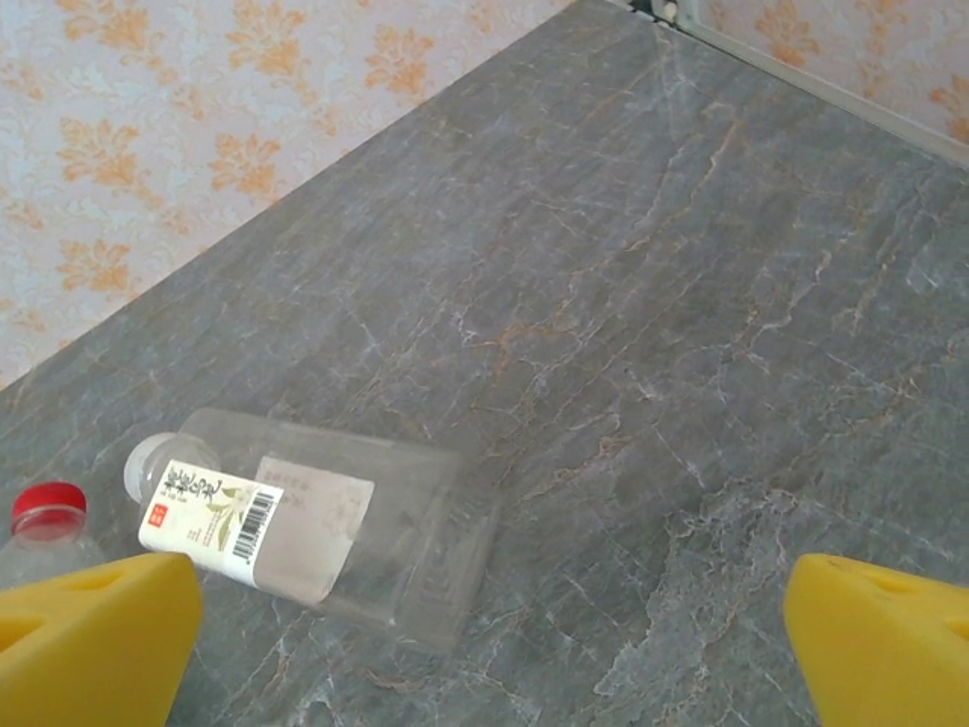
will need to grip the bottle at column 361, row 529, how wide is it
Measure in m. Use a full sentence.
The real width of the bottle at column 361, row 529 is roughly 0.064 metres.
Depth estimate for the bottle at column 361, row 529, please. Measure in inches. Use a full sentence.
The range from the camera to the bottle at column 361, row 529 is 8.3 inches.
